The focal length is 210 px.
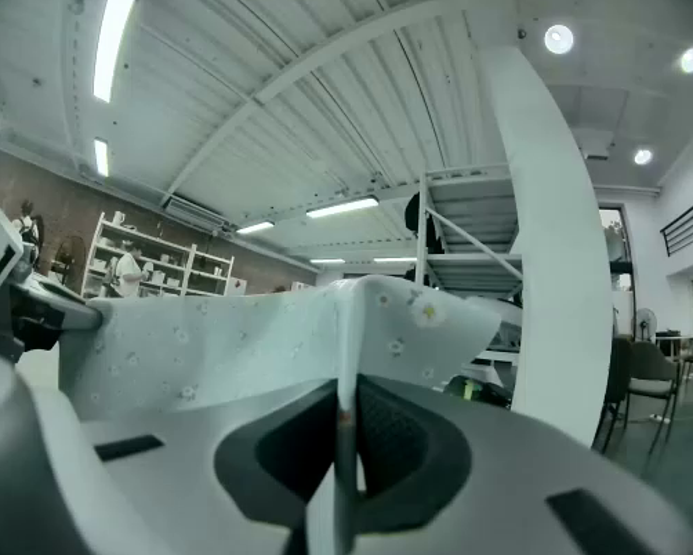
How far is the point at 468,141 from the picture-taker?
1.688 metres

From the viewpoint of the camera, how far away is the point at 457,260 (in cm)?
92.2

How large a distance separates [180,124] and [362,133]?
2.197 meters

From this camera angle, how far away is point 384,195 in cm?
283.0

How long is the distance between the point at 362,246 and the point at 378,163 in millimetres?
3100

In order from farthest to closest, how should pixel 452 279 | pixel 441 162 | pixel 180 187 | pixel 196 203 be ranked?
1. pixel 196 203
2. pixel 180 187
3. pixel 441 162
4. pixel 452 279

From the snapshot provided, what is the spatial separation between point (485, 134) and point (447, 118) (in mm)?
425

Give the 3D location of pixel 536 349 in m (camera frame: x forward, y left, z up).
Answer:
(0.491, -0.583, -0.226)

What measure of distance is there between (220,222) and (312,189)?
2808mm

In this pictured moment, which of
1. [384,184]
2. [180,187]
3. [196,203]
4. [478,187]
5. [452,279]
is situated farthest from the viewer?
[196,203]

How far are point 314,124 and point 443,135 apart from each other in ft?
4.324

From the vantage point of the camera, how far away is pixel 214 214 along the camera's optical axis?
4134mm

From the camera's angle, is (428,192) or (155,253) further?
(155,253)

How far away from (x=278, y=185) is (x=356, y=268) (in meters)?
4.111

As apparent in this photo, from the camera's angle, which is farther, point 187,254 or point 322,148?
point 187,254

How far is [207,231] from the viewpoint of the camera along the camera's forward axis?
4.732 metres

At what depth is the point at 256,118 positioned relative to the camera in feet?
5.845

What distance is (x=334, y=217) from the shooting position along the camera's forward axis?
4024 millimetres

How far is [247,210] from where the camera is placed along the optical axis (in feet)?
13.801

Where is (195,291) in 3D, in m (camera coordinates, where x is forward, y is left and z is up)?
(4.106, 3.396, -0.333)

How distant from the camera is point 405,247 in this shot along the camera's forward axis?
4.940m

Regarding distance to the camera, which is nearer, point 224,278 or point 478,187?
point 478,187

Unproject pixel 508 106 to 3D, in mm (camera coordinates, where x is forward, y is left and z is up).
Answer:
(620, -718, 755)
